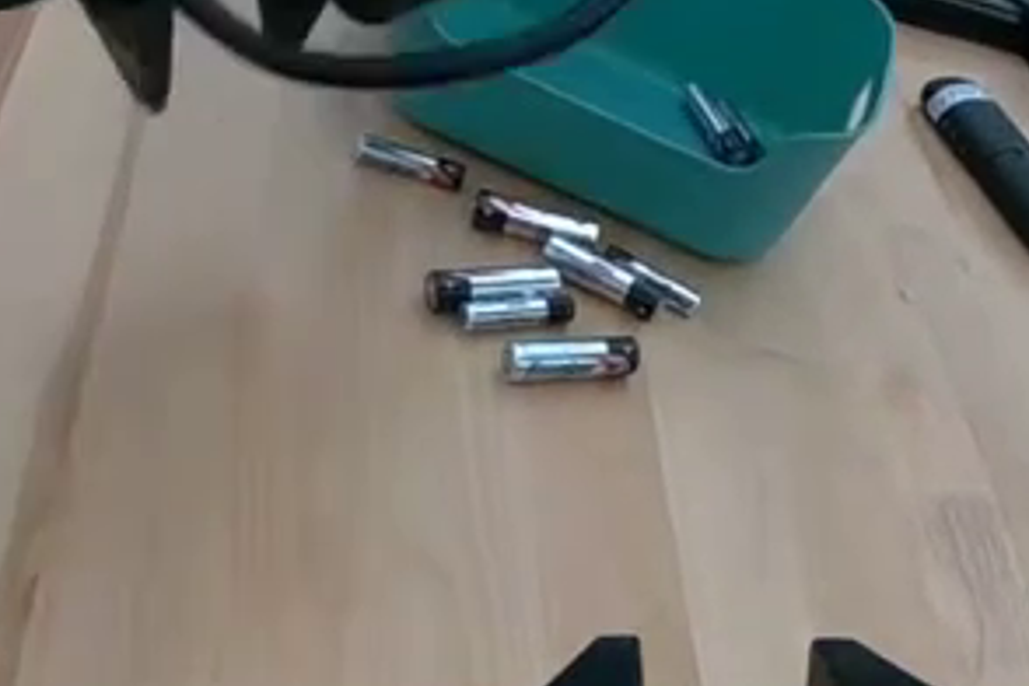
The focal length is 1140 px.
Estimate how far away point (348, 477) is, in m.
0.35
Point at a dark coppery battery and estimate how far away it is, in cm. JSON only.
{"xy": [551, 362], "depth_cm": 40.0}
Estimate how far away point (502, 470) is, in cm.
37.2
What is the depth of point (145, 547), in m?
0.32
